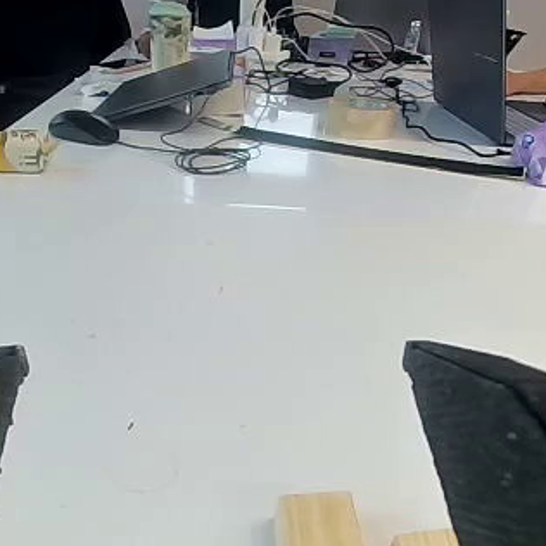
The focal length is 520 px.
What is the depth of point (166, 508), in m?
0.250
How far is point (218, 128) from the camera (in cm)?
80.9
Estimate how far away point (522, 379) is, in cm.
6.9
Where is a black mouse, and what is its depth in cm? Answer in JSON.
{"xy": [80, 126], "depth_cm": 71.8}
